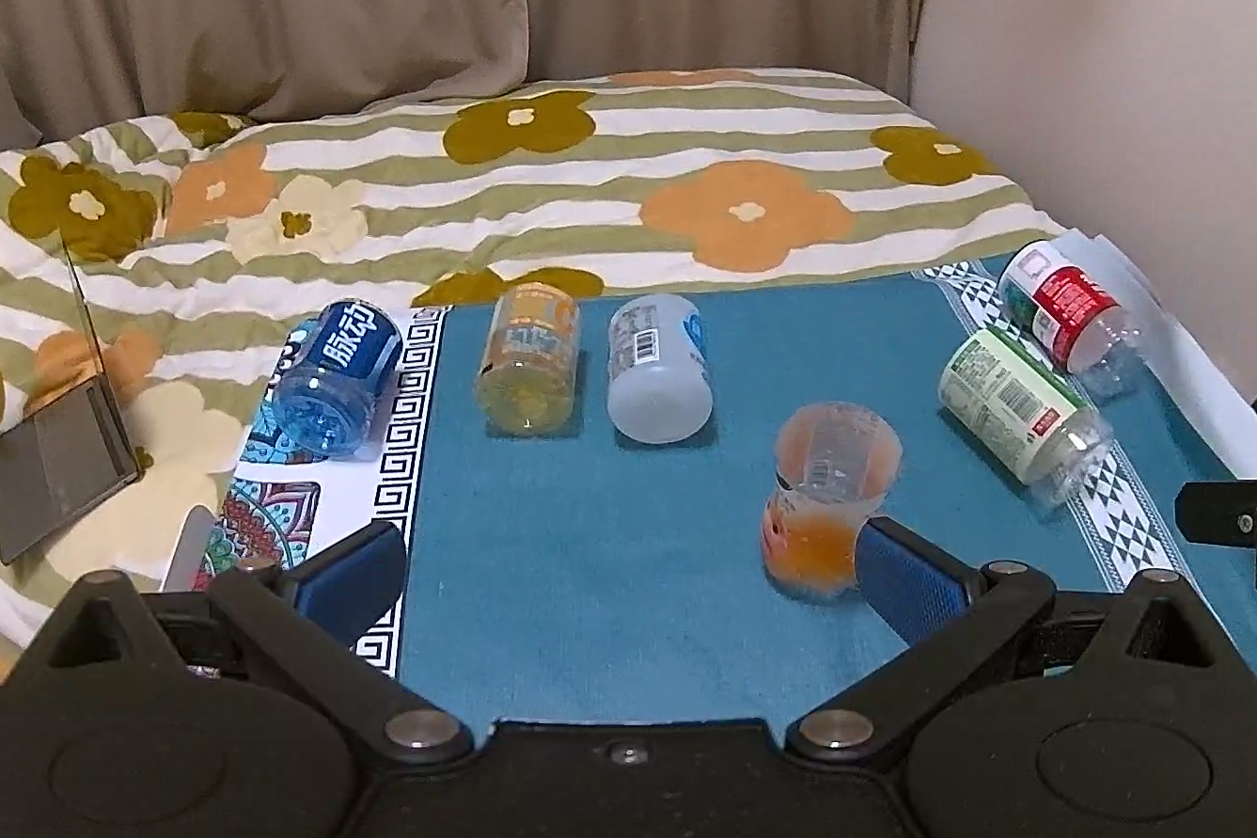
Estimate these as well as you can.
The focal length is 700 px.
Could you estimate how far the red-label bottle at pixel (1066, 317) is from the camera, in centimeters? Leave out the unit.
42.5

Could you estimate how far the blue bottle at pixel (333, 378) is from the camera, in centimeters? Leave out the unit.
38.2

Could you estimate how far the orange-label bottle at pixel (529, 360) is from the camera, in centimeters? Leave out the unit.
39.1

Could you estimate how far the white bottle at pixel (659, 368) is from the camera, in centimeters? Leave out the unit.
38.1

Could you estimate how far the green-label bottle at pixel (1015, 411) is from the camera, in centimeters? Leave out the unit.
35.6

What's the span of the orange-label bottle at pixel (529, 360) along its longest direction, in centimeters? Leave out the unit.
9.4

